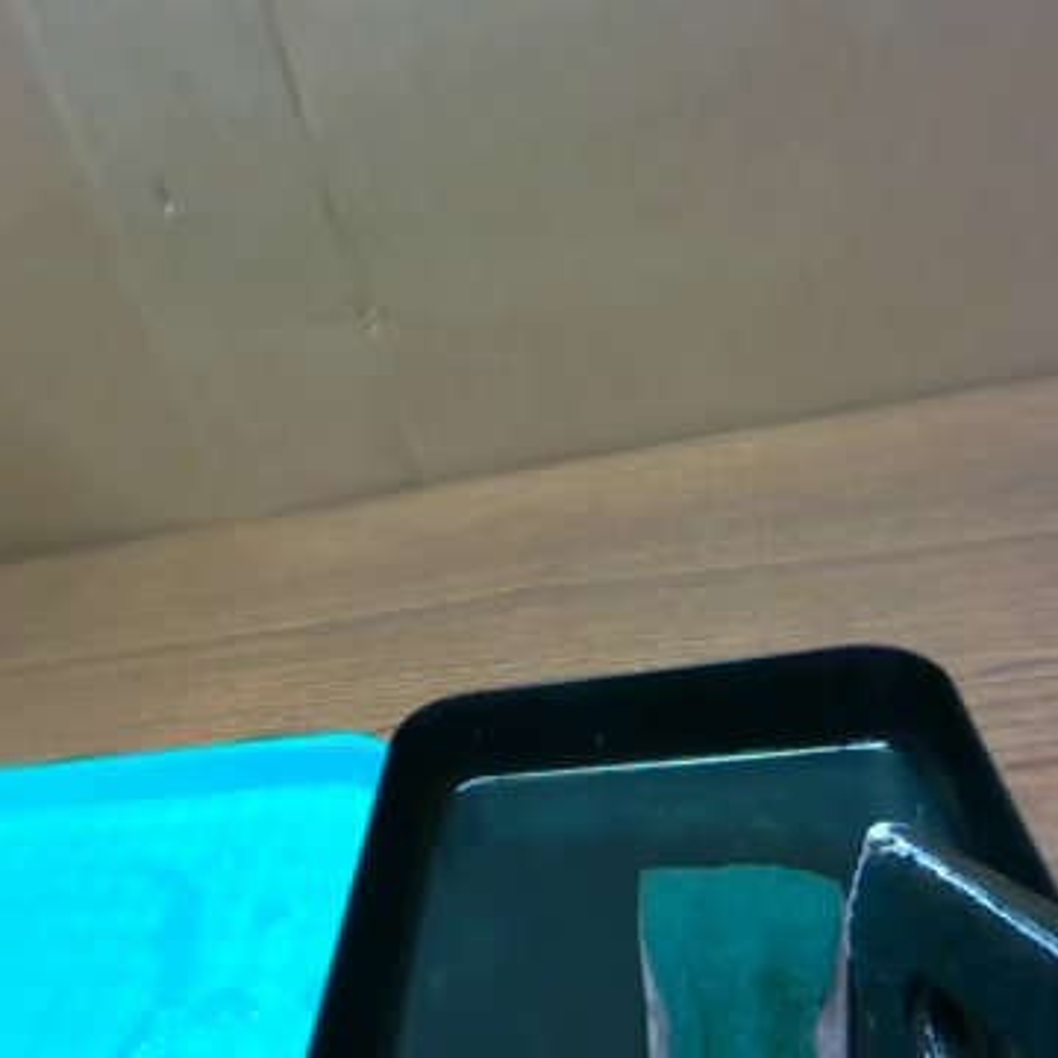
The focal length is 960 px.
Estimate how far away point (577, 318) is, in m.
0.583
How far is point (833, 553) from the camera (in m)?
0.449
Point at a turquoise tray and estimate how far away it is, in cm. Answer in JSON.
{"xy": [148, 871], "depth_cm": 38.7}
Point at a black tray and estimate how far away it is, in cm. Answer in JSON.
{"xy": [565, 783], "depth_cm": 35.8}
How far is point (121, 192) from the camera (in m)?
0.597
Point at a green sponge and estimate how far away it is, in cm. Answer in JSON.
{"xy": [736, 921], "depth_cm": 25.3}
